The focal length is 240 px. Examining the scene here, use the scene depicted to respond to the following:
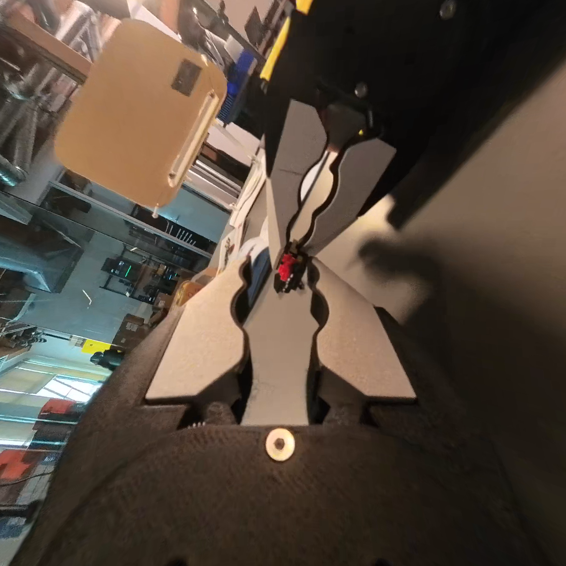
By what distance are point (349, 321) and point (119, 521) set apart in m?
0.075

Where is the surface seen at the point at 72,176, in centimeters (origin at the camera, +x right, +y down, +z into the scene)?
(-307.2, -155.9, 346.4)

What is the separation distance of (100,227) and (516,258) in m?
5.184

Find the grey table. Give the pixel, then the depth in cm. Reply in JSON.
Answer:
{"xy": [490, 245], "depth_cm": 10.8}

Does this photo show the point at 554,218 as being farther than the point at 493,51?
No

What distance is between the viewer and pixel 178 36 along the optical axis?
426.4 cm

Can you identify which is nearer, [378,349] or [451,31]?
[378,349]

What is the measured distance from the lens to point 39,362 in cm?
472.8

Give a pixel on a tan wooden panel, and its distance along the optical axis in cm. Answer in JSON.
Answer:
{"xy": [138, 116], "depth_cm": 48.8}

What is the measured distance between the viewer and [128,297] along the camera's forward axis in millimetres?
4892

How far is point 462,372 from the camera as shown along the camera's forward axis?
9.7 centimetres

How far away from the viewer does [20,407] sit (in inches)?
168.96

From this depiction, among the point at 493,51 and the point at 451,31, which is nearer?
the point at 451,31

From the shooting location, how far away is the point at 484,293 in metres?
0.102

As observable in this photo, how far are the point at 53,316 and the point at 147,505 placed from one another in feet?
20.775

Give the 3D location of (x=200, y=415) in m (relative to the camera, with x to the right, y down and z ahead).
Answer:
(-0.022, 0.036, 0.064)

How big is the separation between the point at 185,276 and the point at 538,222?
305.8 centimetres

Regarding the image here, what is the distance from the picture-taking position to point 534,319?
0.086 metres

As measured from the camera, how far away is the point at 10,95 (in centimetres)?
245.0
